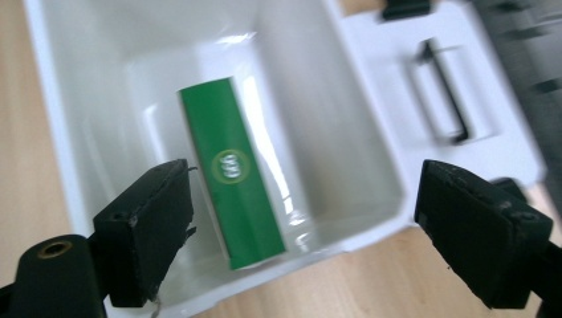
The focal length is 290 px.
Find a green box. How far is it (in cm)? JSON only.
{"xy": [219, 135], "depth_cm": 13.1}
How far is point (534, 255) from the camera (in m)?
0.062
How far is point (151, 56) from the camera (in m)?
0.292
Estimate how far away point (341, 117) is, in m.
0.210
